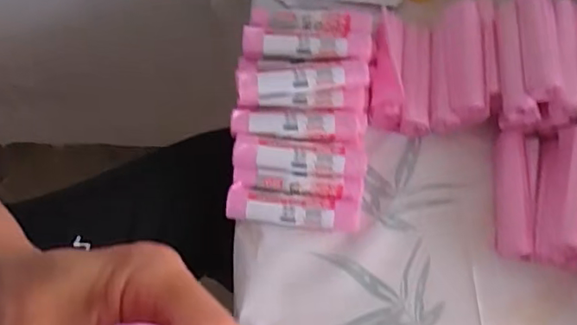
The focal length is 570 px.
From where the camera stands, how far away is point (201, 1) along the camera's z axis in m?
0.731

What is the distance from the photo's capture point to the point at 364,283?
502 mm

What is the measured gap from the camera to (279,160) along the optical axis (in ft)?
1.681

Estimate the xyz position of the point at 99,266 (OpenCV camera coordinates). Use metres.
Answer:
(-0.062, 0.034, 0.189)

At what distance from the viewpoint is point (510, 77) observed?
51.7cm

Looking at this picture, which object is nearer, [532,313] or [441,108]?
[532,313]

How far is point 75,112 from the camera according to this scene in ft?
3.154

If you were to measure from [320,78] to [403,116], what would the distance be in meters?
0.090

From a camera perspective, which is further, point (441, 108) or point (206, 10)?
point (206, 10)

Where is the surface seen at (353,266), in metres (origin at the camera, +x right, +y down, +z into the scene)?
(0.058, 0.092, 0.508)

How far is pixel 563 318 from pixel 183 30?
58.3 cm

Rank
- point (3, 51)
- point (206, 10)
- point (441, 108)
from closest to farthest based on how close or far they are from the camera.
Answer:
point (441, 108)
point (206, 10)
point (3, 51)

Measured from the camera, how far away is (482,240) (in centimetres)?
51.3

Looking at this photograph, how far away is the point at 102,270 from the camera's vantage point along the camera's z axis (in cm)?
18.8

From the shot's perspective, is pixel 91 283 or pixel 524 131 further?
pixel 524 131

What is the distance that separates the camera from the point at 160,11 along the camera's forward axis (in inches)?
30.16

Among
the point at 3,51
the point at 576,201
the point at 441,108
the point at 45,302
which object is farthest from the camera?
the point at 3,51

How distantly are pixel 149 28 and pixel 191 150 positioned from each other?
0.283 m

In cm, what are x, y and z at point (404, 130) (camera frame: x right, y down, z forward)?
(11.4, -3.2, 56.3)

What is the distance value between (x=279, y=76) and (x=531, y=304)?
0.968ft

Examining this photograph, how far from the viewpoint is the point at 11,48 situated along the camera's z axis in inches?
33.89

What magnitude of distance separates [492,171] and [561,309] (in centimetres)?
13.4

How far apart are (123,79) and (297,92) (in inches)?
18.38
